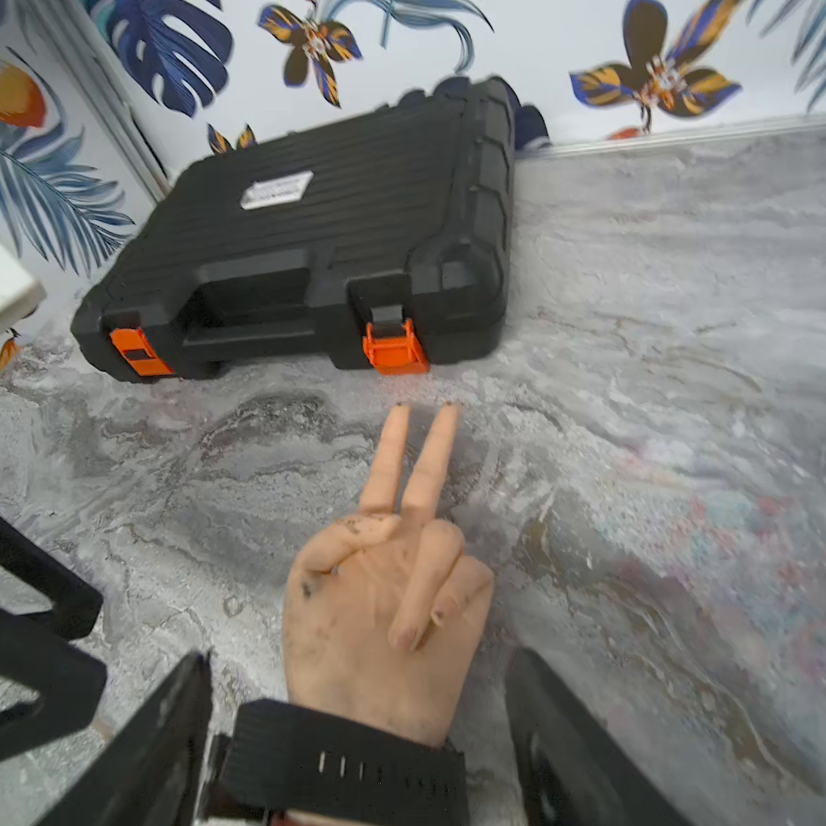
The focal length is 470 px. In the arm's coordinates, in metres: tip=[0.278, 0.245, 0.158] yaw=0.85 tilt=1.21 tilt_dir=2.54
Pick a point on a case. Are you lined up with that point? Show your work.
Case: pixel (329, 240)
Going straight down, the gripper lands at: (471, 777)
Gap right in the image ≈ -0.049 m
Gap up in the image ≈ 0.292 m
Image right, in the arm's axes = (cos(yaw), sin(yaw)) = (cos(0.85), sin(0.85)) = (0.660, 0.751)
Image up, in the arm's axes = (-sin(yaw), cos(yaw)) = (-0.751, 0.660)
Move = gap right × image right + gap up × image up = -0.049 × (0.660, 0.751) + 0.292 × (-0.751, 0.660) = (-0.252, 0.156) m
Target = tip + move = (0.278, 0.245) + (-0.252, 0.156) = (0.026, 0.401) m
Distance to move = √((-0.252)² + 0.156²) = 0.296 m
Lined up (within 0.02 m)? 0.296 ≥ 0.02, so no
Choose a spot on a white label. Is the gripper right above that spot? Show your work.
White label: pixel (282, 190)
Going straight down, the gripper lands at: (471, 777)
Gap right in the image ≈ -0.098 m
Gap up in the image ≈ 0.390 m
Image right, in the arm's axes = (cos(yaw), sin(yaw)) = (cos(0.85), sin(0.85)) = (0.660, 0.751)
Image up, in the arm's axes = (-sin(yaw), cos(yaw)) = (-0.751, 0.660)
Move = gap right × image right + gap up × image up = -0.098 × (0.660, 0.751) + 0.390 × (-0.751, 0.660) = (-0.358, 0.184) m
Target = tip + move = (0.278, 0.245) + (-0.358, 0.184) = (-0.080, 0.429) m
Distance to move = √((-0.358)² + 0.184²) = 0.403 m
Lined up (within 0.02 m)? 0.403 ≥ 0.02, so no
